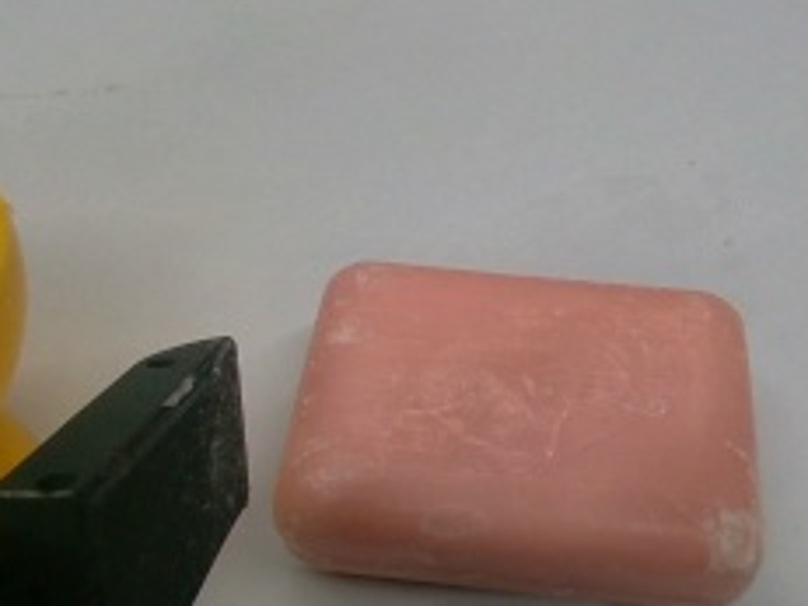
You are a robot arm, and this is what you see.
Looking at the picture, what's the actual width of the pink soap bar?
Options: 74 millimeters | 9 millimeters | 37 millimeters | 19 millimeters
74 millimeters
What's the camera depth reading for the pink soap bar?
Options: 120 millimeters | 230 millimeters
120 millimeters
